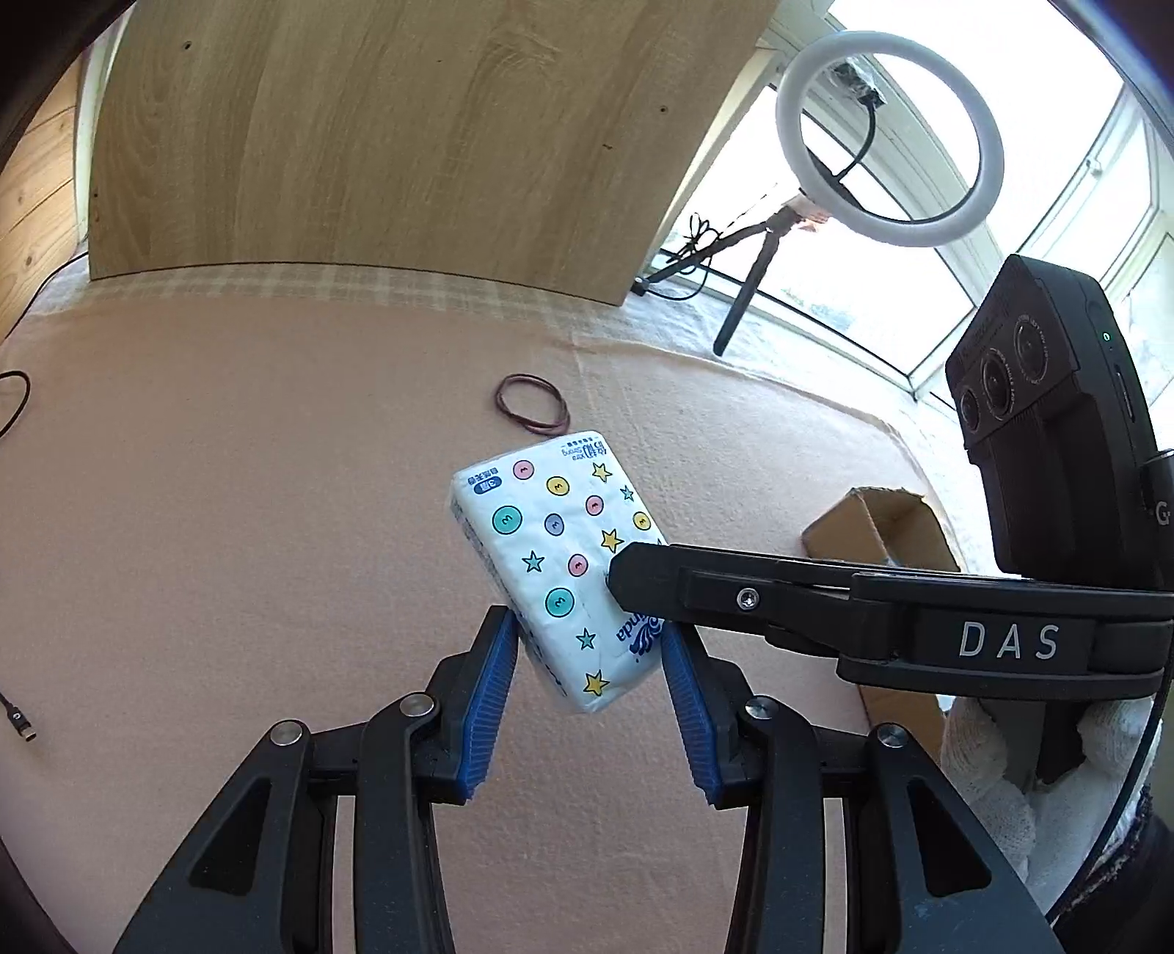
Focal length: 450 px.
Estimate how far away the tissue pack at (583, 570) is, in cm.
11.9
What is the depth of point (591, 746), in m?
0.183
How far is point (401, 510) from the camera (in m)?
0.210
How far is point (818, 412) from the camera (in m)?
0.505
